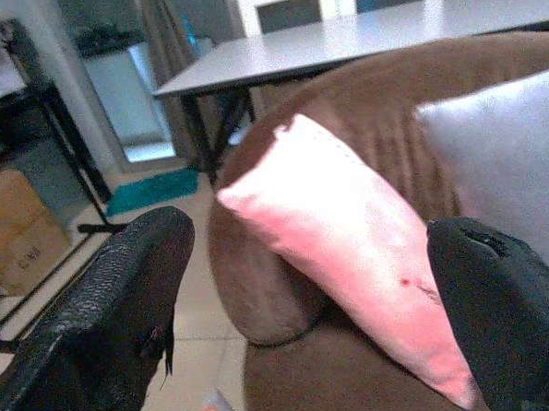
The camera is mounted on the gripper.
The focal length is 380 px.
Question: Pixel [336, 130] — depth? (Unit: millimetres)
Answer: Maybe 661 mm.

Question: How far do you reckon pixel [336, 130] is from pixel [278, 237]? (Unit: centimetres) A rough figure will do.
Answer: Looks like 30 cm.

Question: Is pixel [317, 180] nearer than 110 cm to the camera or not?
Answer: yes

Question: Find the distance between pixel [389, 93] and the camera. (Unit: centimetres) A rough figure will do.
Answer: I'd estimate 66 cm.

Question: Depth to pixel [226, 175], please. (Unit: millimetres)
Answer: 612 mm or so.

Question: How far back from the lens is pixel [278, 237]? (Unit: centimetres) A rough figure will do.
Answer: Around 44 cm.

